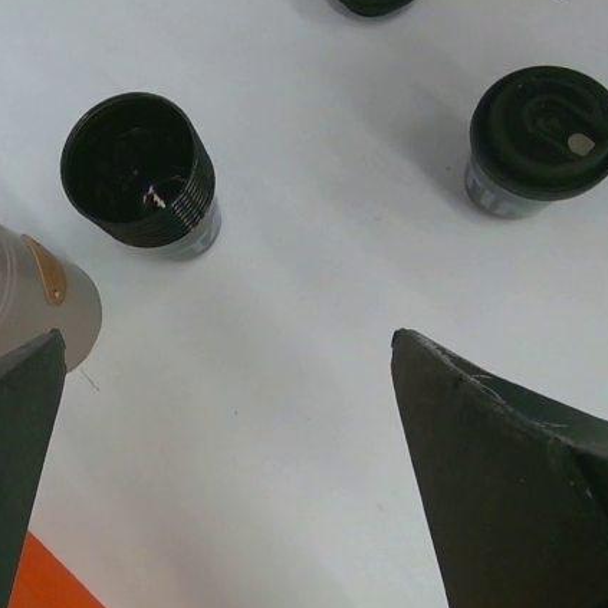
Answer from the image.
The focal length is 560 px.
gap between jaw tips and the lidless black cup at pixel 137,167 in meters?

about 0.289 metres

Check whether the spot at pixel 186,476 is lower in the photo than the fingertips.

yes

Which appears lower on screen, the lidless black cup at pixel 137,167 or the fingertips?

the fingertips

